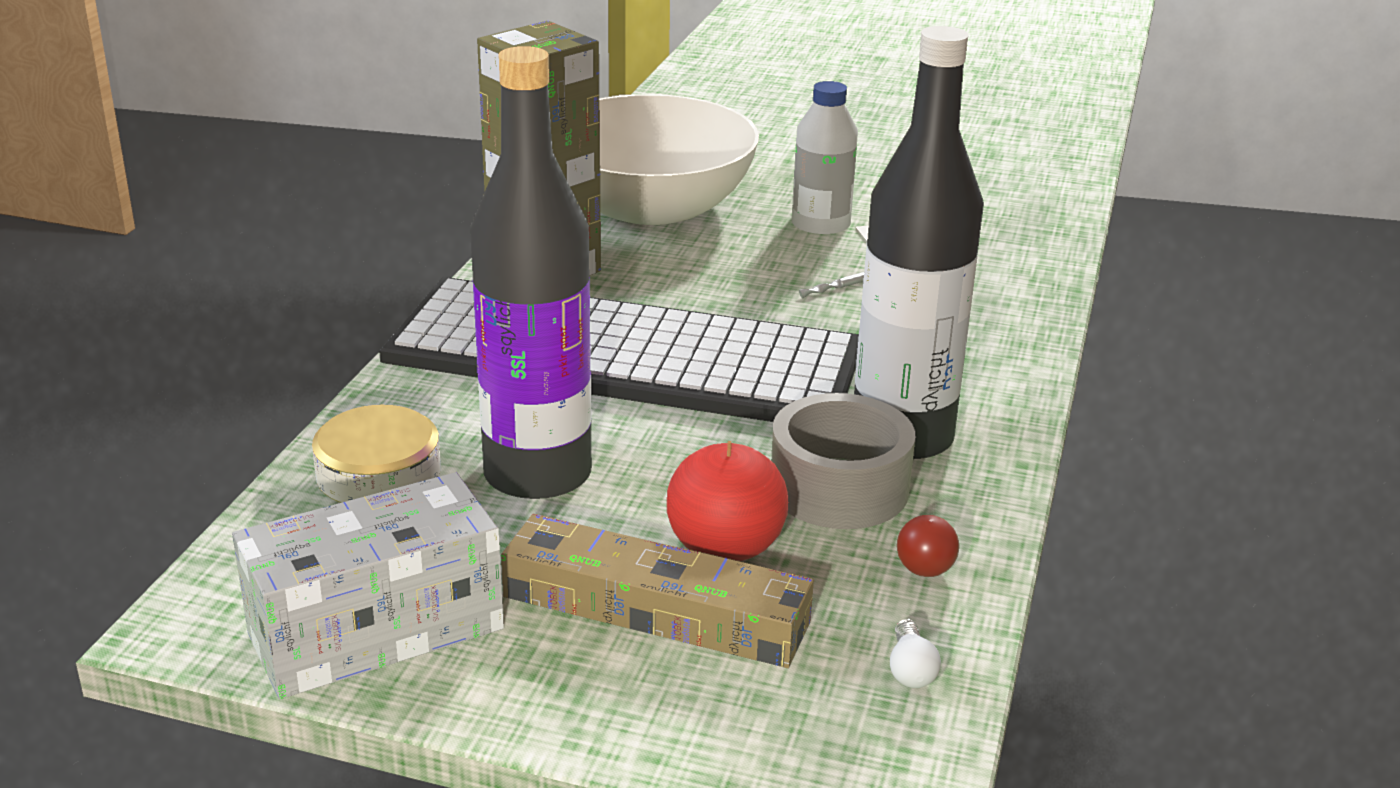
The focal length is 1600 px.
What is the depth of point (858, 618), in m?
0.993
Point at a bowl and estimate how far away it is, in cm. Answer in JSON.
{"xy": [670, 149], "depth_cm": 155.9}
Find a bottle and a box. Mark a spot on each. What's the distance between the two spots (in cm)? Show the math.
Bottle: pixel (531, 300), depth ≈ 101.6 cm
Box: pixel (658, 589), depth ≈ 95.7 cm
Gap across the image ≈ 19.4 cm
Depth gap = 101.6 - 95.7 = 5.9 cm
Straight-line distance = sqrt(gap across the image^2 + depth gap^2) = sqrt(19.4^2 + 5.9^2) = 20.3 cm
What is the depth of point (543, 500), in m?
1.093
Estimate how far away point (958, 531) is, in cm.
107.4
